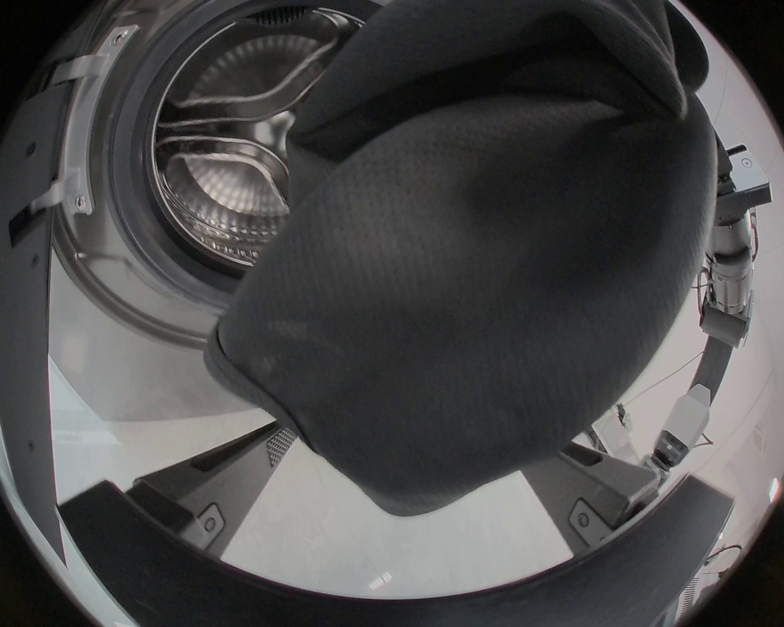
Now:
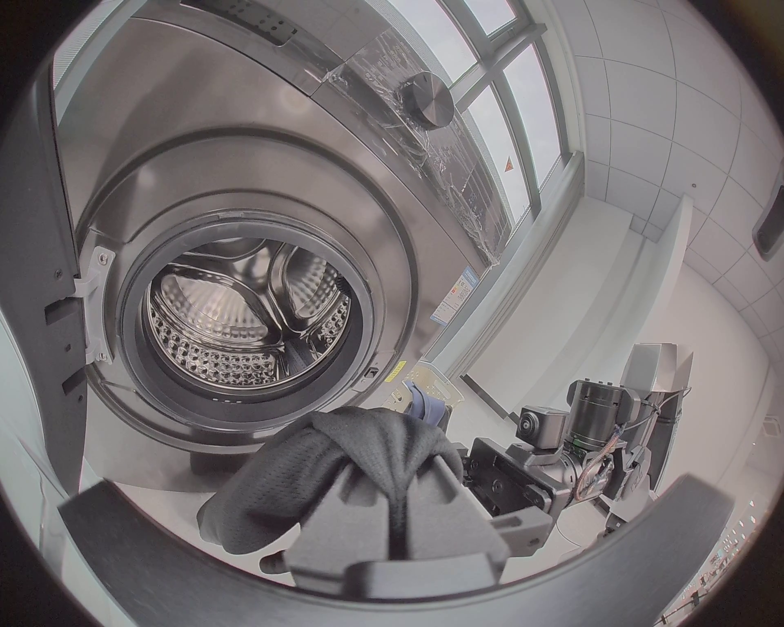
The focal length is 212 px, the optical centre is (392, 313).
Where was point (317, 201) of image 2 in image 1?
out of view
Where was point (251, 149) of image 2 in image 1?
out of view
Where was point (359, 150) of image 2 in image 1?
out of view
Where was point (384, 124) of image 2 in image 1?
out of view
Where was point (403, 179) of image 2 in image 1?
out of view
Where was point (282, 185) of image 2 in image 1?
out of view
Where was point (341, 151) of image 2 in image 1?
out of view
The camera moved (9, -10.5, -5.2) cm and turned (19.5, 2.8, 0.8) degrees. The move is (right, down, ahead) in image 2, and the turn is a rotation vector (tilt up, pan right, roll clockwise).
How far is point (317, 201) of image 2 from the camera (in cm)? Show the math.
Match in image 1: out of view, so can't triangulate
Depth ≈ 17.6 cm
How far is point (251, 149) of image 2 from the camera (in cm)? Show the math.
Match in image 1: out of view, so can't triangulate
Depth ≈ 11.9 cm
